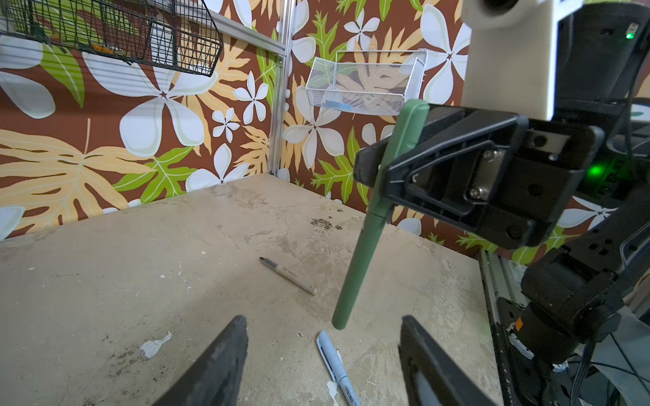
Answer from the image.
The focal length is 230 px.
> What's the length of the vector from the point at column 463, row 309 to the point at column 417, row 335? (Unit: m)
0.415
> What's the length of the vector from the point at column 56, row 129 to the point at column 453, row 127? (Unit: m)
0.594
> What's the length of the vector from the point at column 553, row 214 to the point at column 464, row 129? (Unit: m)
0.063
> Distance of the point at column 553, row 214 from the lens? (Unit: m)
0.119
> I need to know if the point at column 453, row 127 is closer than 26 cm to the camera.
yes
